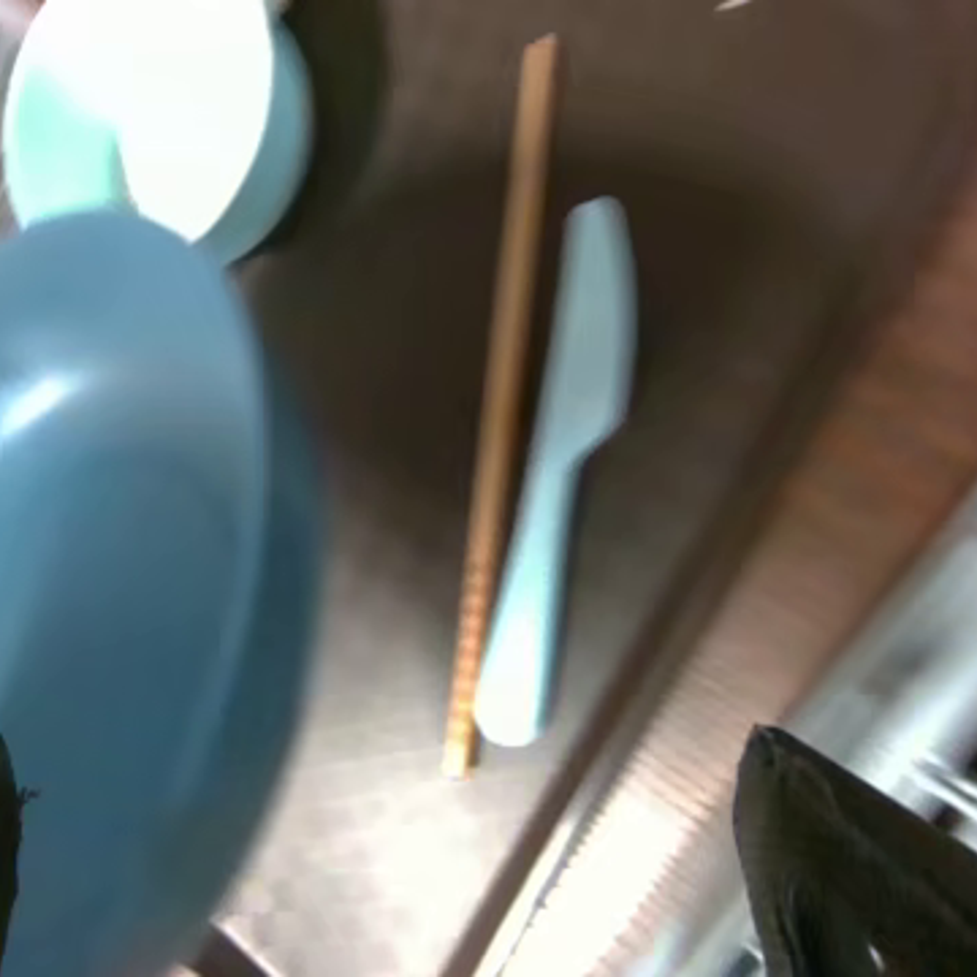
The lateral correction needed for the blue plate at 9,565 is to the left.
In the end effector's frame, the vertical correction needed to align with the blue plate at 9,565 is 0.035m down.
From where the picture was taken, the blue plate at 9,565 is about 0.212m away.
